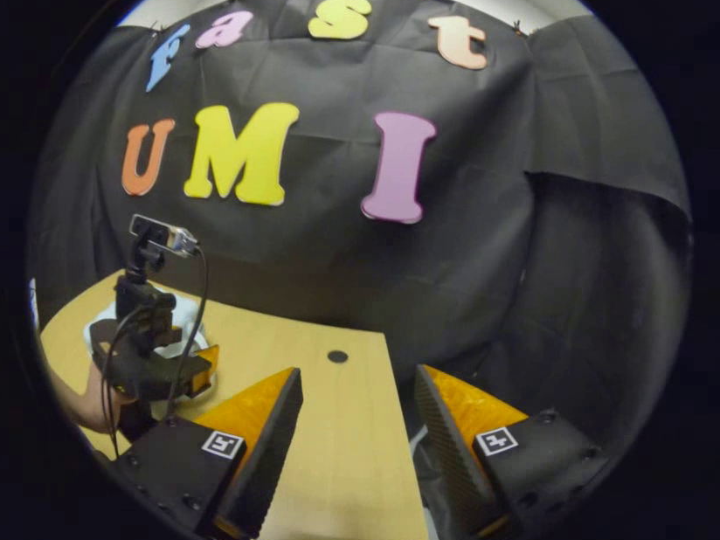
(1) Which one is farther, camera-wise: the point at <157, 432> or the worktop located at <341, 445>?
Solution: worktop located at <341, 445>
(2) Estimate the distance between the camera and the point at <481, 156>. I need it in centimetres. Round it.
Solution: 70
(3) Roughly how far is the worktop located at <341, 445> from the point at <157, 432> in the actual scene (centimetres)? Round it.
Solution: 47
